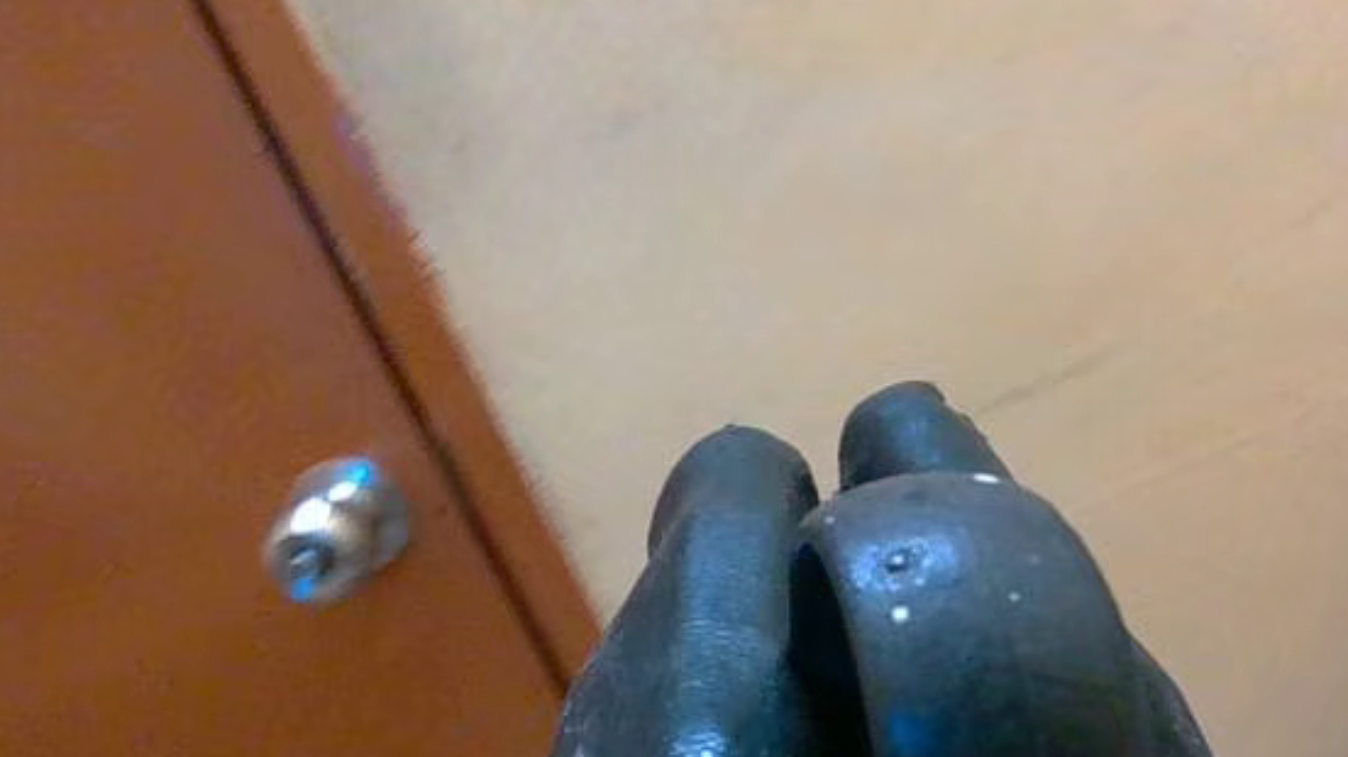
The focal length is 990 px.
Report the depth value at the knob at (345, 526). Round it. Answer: ~45 centimeters.
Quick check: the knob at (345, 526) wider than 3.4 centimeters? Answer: Yes.
